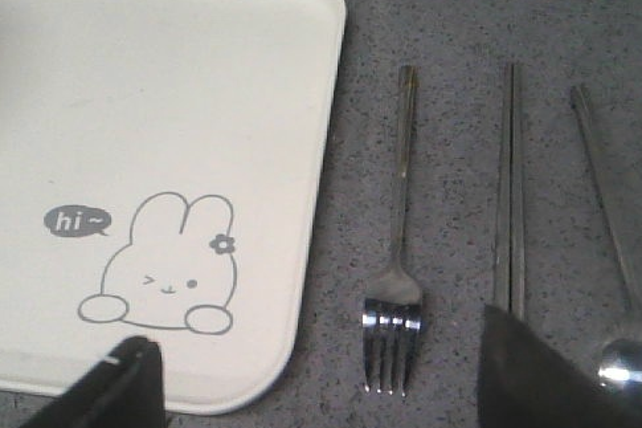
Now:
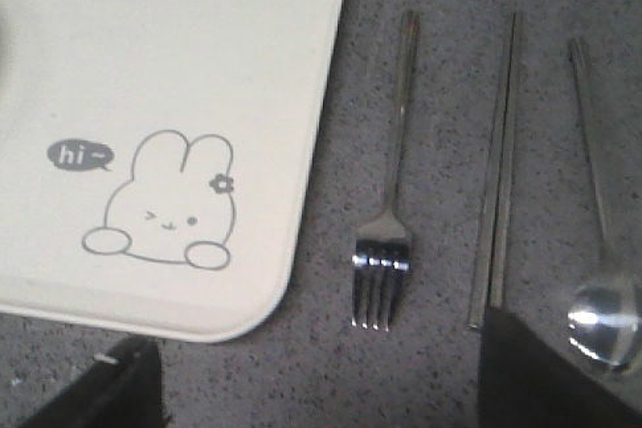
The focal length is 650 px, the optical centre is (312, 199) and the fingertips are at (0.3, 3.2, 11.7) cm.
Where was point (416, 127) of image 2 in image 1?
[420, 179]
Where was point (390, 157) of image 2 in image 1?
[395, 210]
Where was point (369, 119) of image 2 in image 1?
[372, 174]
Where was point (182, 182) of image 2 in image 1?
[181, 244]
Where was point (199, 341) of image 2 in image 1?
[201, 412]
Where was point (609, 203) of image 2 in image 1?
[628, 249]
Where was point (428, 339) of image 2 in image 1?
[448, 403]
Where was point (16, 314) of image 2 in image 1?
[8, 390]
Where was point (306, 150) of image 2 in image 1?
[308, 206]
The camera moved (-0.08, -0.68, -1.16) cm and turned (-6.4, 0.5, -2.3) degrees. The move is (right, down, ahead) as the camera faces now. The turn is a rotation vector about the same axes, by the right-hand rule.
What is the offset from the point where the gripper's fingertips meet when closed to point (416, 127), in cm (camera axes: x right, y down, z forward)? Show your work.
Same point in image 1: (420, 179)
Lens distortion: small
Without the rotation = (420, 179) rotated by (6.4, -0.5, 2.3) degrees = (417, 110)
Disparity in y = 110 - 127 = -17 px
Pixels from centre = 110 - 199 = -89 px
Depth = (focal length * move down - pixels from centre * move ahead) / disparity = (650 * (-0.68) - (-89) * (-1.16)) / (-17) = (-442 - 103.24) / (-17) = -545.24 / (-17) = 32.1 cm
Right of the camera = (x - centre x) * depth / focal length = (416 - 312) * 32.1 / 650 = 5.1 cm
Down from the camera = (y - centre y) * depth / focal length = (127 - 199) * 32.1 / 650 = -3.6 cm
Offset = (right, down, depth) - fingertips = (5.1, -3.6, 32.1) - (0.3, 3.2, 11.7) = (4.8, -6.8, 20.4) cm
Is that point where the fingertips would close? no
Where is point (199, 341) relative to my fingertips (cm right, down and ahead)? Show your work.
Same point in image 1: (201, 412)
Lens distortion: small, but there's too little parallax to triangulate reliably
Depth by eye ~ 26.7 cm
Right of the camera = (x - centre x) * depth / focal length = (199 - 312) * 26.7 / 650 = -4.6 cm
Down from the camera = (y - centre y) * depth / focal length = (341 - 199) * 26.7 / 650 = 5.8 cm
Offset = (right, down, depth) - fingertips = (-4.6, 5.8, 26.7) - (0.3, 3.2, 11.7) = (-4.9, 2.6, 15.0) cm
Is that point where the fingertips would close? no
